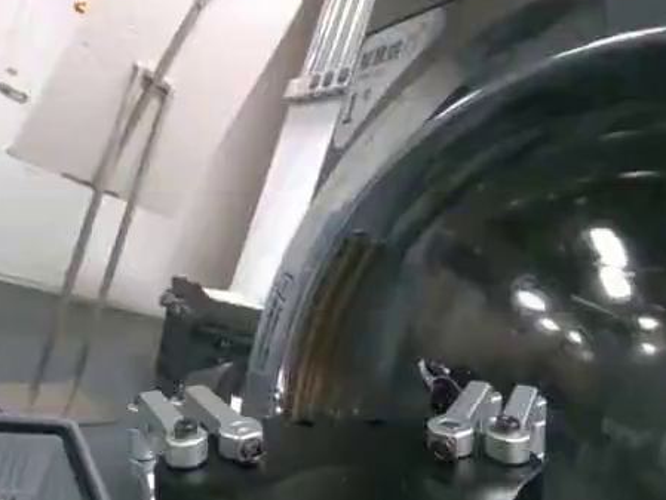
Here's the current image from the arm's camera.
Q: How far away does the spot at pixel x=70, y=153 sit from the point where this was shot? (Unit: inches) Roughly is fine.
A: 53 in
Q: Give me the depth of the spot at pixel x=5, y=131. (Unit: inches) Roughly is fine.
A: 109 in
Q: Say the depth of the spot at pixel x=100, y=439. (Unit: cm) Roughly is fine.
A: 130 cm
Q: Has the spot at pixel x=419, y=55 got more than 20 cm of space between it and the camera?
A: yes
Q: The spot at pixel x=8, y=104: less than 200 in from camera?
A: yes
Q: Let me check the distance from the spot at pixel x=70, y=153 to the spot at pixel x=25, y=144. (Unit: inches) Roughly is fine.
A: 4 in
